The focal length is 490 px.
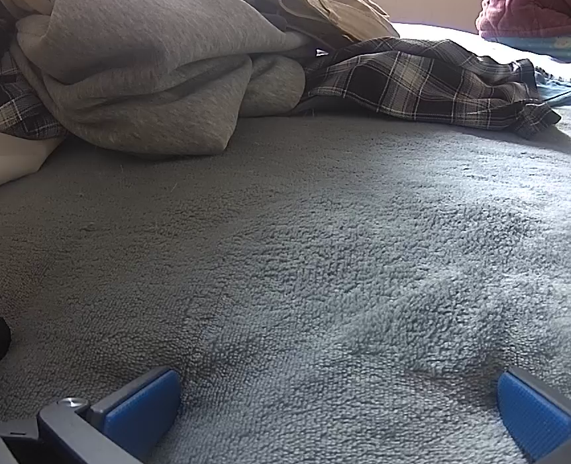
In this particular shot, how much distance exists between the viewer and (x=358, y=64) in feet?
1.25

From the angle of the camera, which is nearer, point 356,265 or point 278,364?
point 278,364

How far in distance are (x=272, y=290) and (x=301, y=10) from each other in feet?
0.98

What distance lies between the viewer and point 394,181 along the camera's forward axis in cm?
26.7

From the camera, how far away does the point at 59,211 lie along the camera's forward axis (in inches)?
9.64

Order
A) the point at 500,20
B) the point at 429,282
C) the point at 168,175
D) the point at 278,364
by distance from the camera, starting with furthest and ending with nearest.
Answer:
the point at 500,20 > the point at 168,175 > the point at 429,282 > the point at 278,364

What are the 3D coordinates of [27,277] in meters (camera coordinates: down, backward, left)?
(0.018, -0.193, 0.112)

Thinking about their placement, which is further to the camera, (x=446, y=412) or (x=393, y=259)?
(x=393, y=259)

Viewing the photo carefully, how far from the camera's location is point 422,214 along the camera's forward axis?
0.23 m

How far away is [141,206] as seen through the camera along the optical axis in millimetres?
249

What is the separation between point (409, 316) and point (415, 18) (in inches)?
90.48

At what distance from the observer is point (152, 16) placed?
0.27 metres

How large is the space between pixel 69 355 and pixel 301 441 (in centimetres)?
8.6

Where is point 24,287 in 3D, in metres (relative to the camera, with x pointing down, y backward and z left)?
(0.021, -0.187, 0.111)

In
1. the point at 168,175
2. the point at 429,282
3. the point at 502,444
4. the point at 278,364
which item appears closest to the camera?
the point at 502,444

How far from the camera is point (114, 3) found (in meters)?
0.26

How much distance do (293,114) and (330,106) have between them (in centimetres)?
3.0

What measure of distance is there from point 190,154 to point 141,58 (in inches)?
2.75

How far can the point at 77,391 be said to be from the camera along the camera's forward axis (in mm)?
143

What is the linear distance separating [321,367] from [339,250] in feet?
0.22

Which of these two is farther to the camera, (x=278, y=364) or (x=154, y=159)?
(x=154, y=159)

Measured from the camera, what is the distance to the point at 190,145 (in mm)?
304

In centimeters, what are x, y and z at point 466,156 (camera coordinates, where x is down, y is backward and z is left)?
(-5.0, -29.9, -11.5)
